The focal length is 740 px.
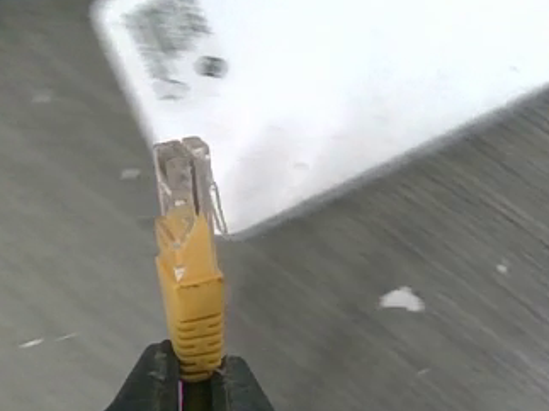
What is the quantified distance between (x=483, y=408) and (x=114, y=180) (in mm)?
118

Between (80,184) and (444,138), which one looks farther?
(80,184)

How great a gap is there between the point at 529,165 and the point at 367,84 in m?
0.052

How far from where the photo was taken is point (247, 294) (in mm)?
202

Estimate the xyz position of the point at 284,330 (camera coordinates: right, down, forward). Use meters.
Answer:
(0.003, 0.034, 0.200)

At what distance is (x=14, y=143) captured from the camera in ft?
0.694

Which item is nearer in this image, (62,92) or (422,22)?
(422,22)

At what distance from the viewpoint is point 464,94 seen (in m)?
0.181

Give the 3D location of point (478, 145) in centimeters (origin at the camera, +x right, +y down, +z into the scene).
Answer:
(5.4, -1.5, 20.3)

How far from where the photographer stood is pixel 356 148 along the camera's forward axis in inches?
7.16

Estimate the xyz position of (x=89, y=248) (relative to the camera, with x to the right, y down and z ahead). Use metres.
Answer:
(-0.053, 0.013, 0.206)

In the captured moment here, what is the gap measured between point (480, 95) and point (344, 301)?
2.46 inches

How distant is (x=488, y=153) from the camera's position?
20.2 cm

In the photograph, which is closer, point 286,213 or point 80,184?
point 286,213

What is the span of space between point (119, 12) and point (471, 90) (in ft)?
0.293

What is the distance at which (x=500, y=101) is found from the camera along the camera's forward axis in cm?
18.1

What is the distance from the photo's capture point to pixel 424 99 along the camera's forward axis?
0.597ft

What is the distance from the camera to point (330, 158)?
0.182 metres

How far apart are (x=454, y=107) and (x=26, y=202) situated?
0.392ft

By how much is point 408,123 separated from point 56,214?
0.330 feet

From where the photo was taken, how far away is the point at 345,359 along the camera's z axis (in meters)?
0.198
